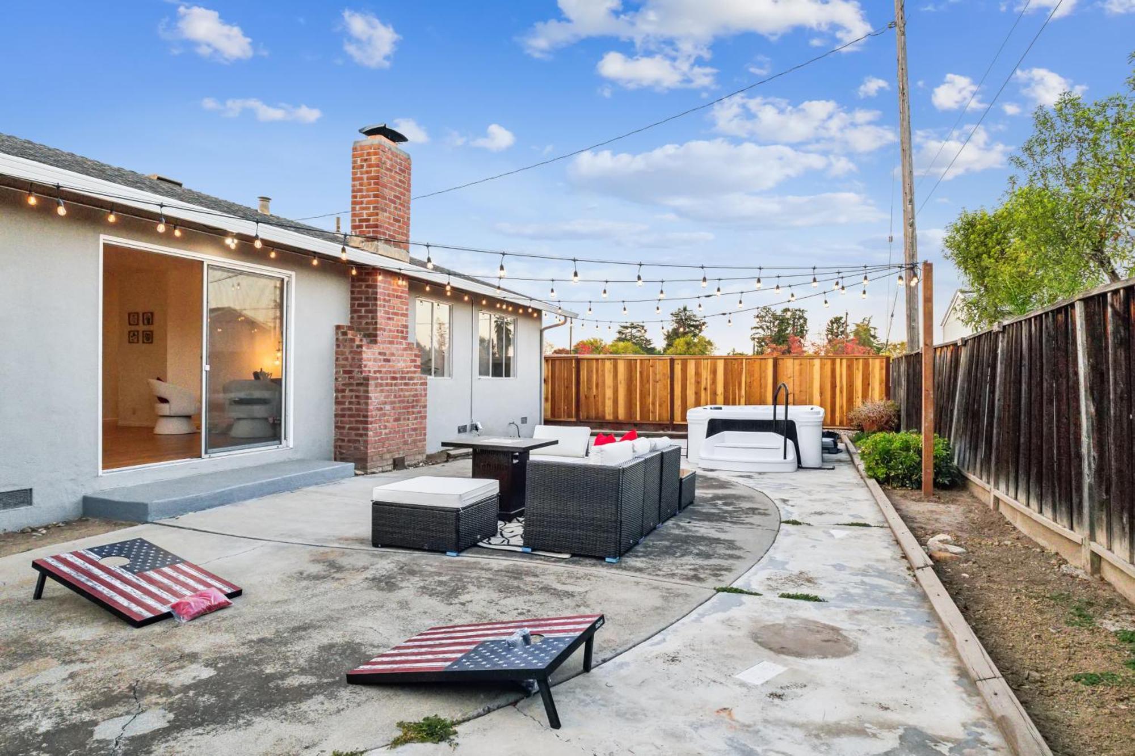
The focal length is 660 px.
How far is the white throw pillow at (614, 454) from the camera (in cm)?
454.3
